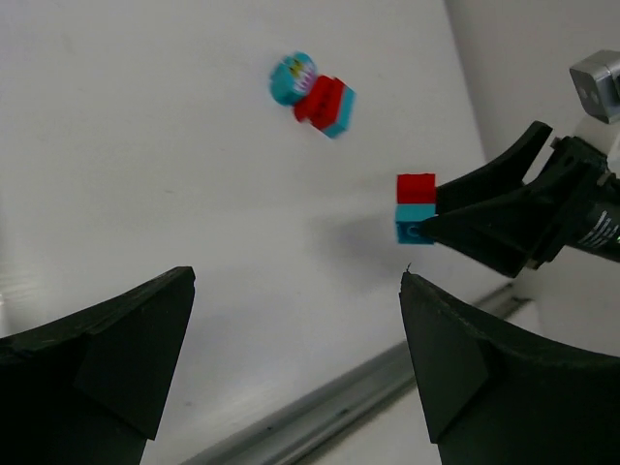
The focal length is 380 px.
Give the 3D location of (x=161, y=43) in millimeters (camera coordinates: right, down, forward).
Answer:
(-151, -195, 381)

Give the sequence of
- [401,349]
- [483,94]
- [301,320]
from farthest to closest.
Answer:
[483,94]
[401,349]
[301,320]

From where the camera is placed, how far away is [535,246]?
277 mm

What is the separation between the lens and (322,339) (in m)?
0.44

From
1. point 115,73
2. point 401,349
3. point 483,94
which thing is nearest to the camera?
point 115,73

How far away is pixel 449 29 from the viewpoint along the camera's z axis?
797mm

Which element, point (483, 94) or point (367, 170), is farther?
point (483, 94)

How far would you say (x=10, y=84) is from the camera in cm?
29.5

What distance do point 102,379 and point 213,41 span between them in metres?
0.42

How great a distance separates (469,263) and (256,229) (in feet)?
1.44

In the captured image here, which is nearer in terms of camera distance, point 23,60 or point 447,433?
point 447,433

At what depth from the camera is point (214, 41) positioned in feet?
1.38

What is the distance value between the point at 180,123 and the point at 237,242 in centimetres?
13.2

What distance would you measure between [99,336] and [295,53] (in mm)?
444

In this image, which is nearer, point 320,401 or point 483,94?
point 320,401

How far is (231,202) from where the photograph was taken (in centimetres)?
39.9

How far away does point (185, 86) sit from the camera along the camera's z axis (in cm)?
38.9

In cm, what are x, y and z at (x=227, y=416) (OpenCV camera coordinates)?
(-7.8, 17.0, 35.7)

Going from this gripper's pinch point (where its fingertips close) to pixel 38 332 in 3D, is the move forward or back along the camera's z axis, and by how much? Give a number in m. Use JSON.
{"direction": "back", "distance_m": 0.067}

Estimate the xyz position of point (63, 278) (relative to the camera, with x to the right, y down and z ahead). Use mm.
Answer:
(-193, 33, 294)

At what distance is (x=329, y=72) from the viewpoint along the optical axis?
1.750ft

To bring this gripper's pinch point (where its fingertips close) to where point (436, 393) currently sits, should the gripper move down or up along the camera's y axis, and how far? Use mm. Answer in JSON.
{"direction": "down", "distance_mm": 28}

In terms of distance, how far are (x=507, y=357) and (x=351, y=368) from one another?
1.369ft

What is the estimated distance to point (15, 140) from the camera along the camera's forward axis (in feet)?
0.95

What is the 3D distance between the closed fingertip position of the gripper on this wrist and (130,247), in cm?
23.5

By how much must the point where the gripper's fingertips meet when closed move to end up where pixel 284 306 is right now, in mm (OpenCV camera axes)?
(-22, 61, 269)

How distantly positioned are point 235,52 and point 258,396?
37.9 centimetres
